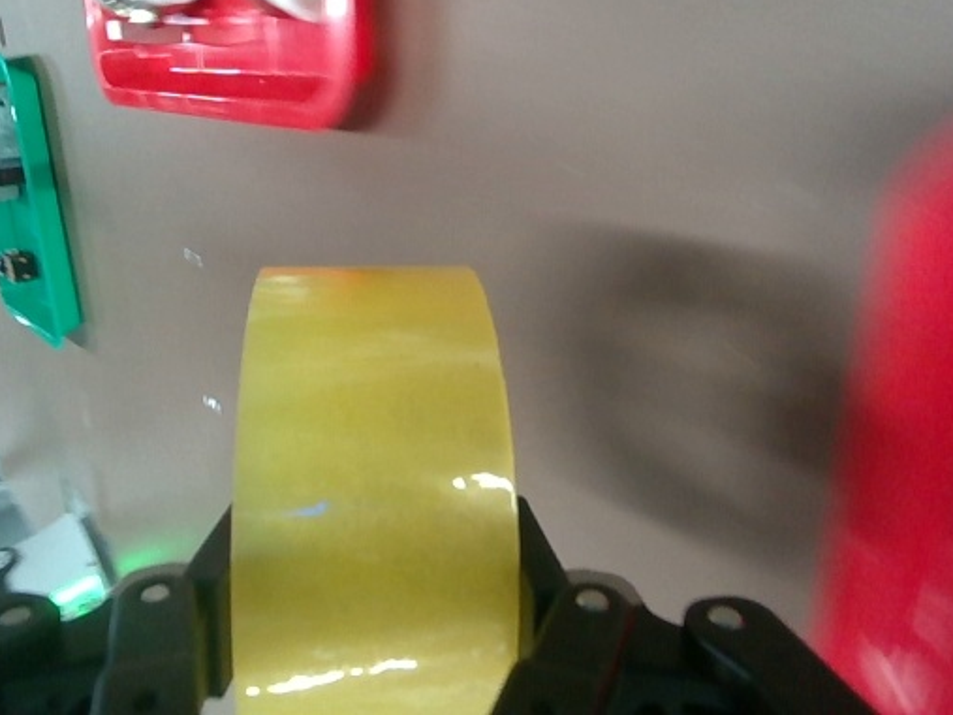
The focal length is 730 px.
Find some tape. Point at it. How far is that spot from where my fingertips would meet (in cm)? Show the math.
Where the fingertips would meet: at (389, 531), depth ≈ 16.4 cm
Tape: at (376, 544), depth ≈ 11.6 cm
Ahead = object depth - fingertip depth = 11.6 - 16.4 = -4.8 cm
Right of the fingertips ≈ 0.1 cm
Down from the fingertips ≈ -1.5 cm
Total distance = √(ahead² + right² + down²) = √((-4.8)² + 0.1² + (-1.5)²) = 5.0 cm
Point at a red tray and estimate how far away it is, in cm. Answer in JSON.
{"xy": [237, 61], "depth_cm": 45.2}
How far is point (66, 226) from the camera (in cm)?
80.8
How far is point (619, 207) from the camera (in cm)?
27.6
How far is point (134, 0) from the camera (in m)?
0.453
